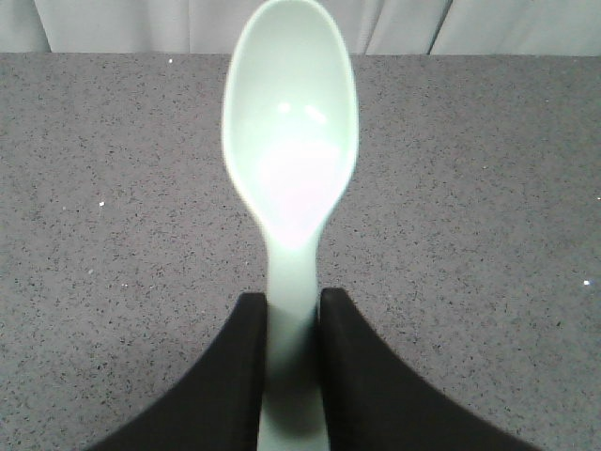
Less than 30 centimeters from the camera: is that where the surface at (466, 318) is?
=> no
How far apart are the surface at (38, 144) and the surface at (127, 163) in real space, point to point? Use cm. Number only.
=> 9.9
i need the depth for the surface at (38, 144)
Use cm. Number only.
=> 51.7
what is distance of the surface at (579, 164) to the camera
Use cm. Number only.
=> 58.6
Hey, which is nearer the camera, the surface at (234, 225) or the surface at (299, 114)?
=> surface at (299, 114)
